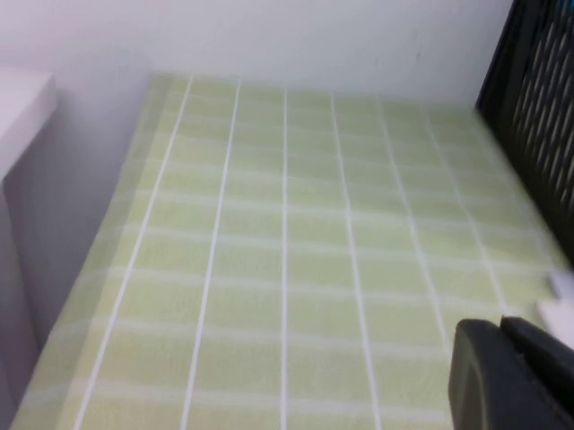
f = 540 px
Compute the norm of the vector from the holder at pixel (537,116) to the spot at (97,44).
40.8 centimetres
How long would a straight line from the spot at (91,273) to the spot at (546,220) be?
33.0 centimetres
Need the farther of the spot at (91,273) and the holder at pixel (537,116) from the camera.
The holder at pixel (537,116)
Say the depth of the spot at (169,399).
26.1 centimetres
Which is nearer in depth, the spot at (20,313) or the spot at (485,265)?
The spot at (485,265)
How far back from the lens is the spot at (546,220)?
42.1 centimetres
